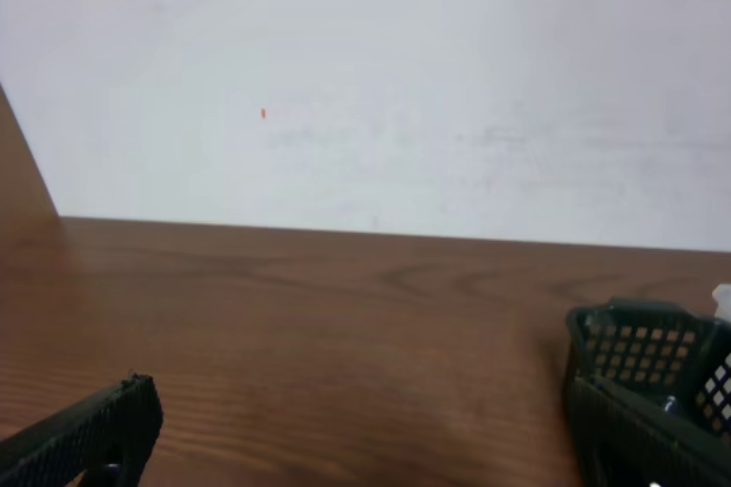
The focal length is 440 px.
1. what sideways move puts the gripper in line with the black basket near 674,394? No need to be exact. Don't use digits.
Right eleven inches.
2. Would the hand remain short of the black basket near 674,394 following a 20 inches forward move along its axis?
No.
